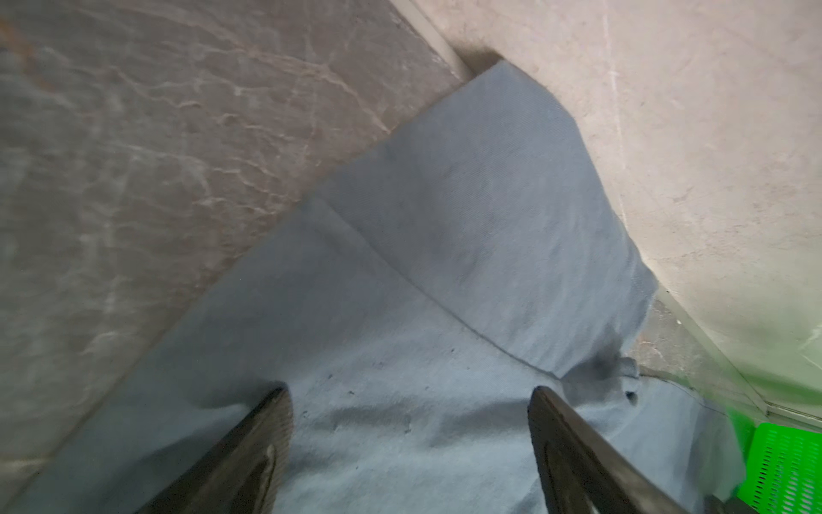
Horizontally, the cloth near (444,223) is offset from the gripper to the right.
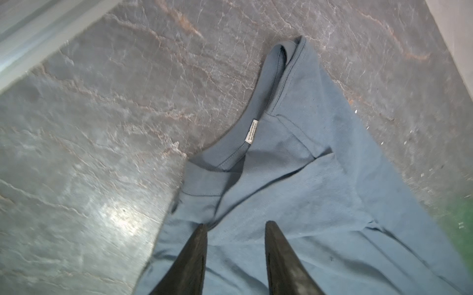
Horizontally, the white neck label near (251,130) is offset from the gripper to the right.
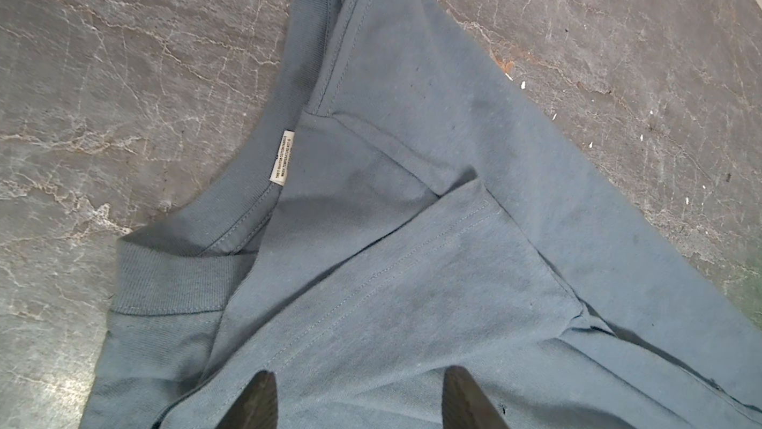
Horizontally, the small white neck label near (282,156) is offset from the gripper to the left.
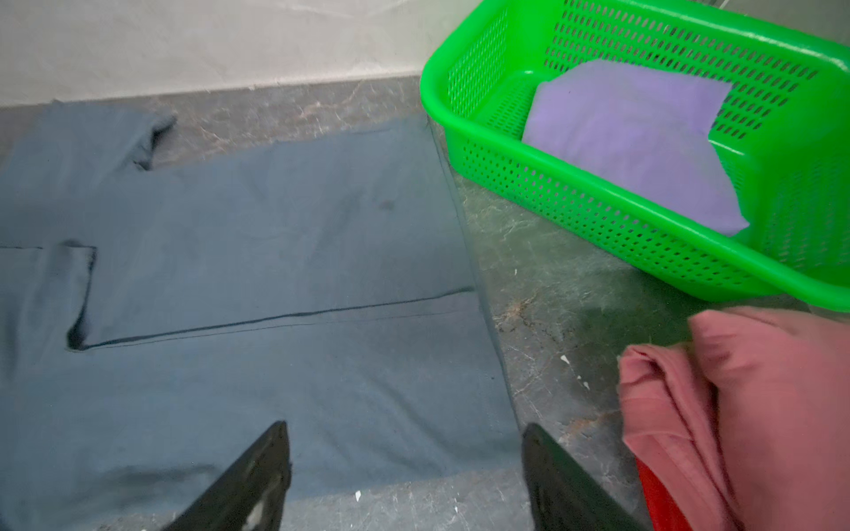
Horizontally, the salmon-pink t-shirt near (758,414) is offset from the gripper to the right.
